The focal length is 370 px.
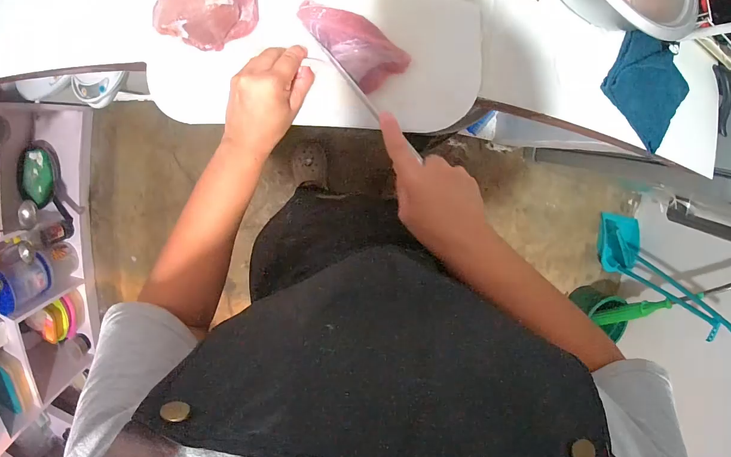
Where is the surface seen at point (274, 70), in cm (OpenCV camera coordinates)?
(-8.0, -14.1, 29.8)

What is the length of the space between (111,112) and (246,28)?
117.4 cm

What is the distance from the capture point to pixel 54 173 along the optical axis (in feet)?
3.327

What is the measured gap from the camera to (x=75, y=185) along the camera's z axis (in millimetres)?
1087

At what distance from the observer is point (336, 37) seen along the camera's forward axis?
31.5 centimetres

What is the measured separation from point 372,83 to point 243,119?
13.1 cm

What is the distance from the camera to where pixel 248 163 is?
32.8cm

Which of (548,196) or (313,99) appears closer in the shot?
(313,99)

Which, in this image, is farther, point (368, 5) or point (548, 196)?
point (548, 196)

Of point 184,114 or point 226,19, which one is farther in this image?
point 184,114

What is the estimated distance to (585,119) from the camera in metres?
0.380

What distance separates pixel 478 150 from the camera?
4.162ft

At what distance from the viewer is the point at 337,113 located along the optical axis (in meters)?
0.366

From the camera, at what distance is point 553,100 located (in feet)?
1.229

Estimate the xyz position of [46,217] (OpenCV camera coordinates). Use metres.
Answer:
(-1.193, -0.038, 0.983)

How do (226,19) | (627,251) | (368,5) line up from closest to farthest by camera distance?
(226,19) < (368,5) < (627,251)

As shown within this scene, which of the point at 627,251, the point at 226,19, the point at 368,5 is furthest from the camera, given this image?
the point at 627,251

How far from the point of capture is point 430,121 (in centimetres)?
37.4

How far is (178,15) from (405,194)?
0.284 meters

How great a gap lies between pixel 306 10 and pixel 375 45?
7.8cm

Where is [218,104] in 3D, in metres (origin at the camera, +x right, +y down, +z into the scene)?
(-0.155, -0.132, 0.351)

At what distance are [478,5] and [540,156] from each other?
105.3cm

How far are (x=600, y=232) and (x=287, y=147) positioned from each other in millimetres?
1291
